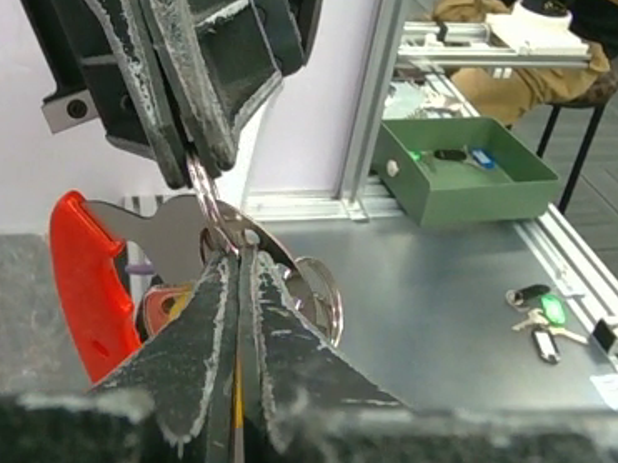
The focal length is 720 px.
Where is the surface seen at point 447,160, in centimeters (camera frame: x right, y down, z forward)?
(20.3, -10.7, 108.9)

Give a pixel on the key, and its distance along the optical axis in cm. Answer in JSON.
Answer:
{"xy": [550, 312], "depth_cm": 85.7}

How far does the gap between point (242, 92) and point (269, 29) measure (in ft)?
0.078

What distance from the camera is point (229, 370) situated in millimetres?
90

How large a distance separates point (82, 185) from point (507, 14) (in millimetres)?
1052

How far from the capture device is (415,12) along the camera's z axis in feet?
5.236

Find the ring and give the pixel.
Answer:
[317,292]

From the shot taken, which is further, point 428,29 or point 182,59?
point 428,29

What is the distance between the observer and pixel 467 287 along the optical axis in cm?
88.0

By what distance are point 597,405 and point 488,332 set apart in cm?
12.7

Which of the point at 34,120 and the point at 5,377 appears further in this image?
the point at 34,120

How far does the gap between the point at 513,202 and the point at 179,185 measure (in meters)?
0.886

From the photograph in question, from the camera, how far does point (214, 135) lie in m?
0.134

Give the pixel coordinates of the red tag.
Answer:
[89,283]

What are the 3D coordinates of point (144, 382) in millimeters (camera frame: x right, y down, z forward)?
(-19, 17, 84)

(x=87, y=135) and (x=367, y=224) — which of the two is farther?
(x=367, y=224)

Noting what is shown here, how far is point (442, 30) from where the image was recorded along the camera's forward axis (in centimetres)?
145.3

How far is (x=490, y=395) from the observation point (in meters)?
0.752

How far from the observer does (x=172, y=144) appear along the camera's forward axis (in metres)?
0.133

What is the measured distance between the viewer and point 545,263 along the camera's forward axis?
93.5 cm
